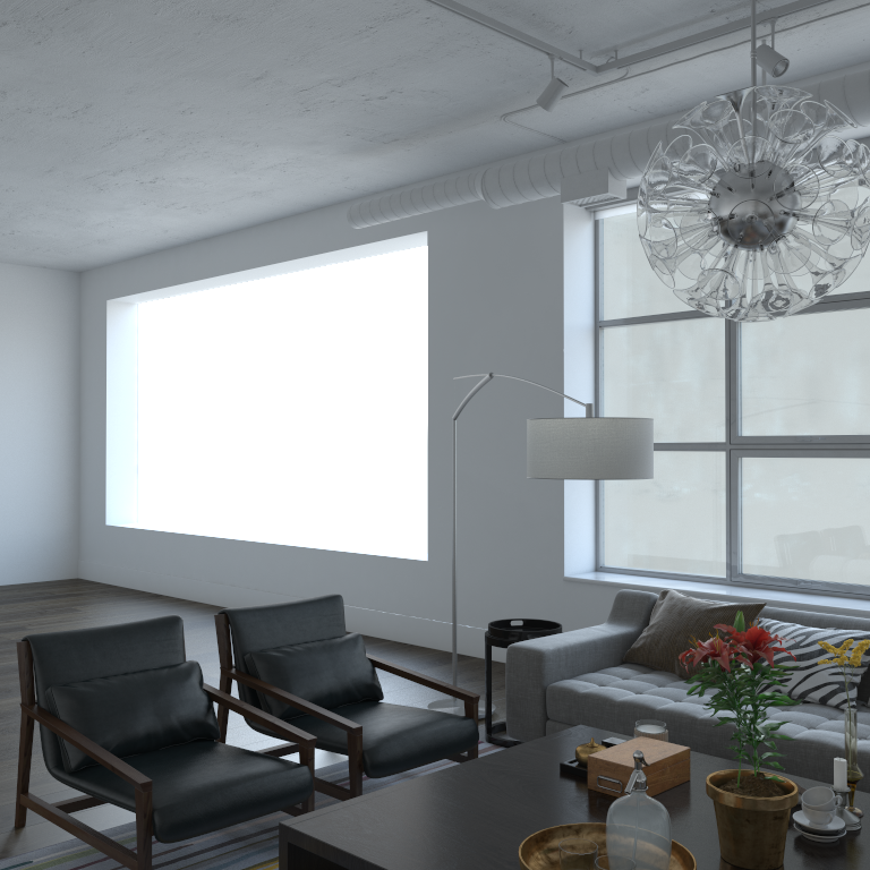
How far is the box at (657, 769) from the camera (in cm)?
288.0
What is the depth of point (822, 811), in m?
2.438
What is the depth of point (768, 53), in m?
4.106
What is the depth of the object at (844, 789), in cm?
257.5
